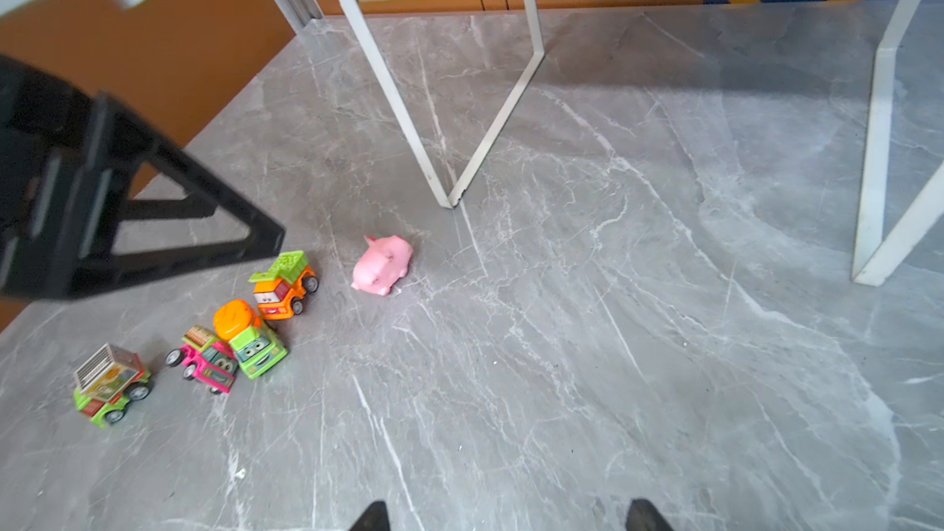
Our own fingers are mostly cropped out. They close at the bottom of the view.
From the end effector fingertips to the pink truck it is 0.290 metres.
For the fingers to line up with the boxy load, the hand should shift 0.298 metres to the left.
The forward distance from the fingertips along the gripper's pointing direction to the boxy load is 0.184 metres.
